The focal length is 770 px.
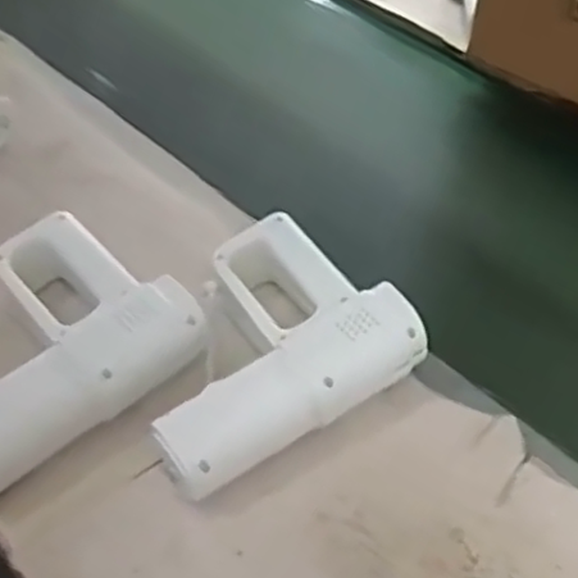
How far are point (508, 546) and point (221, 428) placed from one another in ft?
0.697

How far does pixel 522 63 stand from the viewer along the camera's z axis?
884mm

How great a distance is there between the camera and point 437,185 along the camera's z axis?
0.823m

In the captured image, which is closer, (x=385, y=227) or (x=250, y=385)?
(x=250, y=385)

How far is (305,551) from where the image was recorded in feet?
1.664

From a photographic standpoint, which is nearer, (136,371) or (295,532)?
(295,532)

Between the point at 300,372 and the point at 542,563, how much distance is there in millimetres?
214

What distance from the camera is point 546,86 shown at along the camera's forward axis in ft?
2.857

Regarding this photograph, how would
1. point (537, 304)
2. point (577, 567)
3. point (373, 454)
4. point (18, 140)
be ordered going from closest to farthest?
1. point (577, 567)
2. point (373, 454)
3. point (537, 304)
4. point (18, 140)

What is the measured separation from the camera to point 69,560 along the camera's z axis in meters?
0.513

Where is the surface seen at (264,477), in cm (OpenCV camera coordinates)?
(-1.7, 13.6, 54.2)

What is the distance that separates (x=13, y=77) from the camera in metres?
0.908

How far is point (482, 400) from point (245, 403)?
0.187 m

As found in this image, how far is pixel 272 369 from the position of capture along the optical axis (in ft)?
1.848

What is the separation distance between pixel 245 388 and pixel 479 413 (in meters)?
0.183

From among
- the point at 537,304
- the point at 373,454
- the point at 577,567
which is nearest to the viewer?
the point at 577,567

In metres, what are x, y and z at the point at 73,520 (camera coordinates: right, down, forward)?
(-0.151, 0.164, 0.536)

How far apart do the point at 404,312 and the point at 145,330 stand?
196mm

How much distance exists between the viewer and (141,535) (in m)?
0.517

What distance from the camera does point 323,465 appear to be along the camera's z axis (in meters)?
0.544

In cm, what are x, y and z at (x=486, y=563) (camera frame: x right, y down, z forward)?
(13.2, 18.4, 48.9)

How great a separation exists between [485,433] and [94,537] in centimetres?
29.1

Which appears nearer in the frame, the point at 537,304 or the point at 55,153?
the point at 537,304
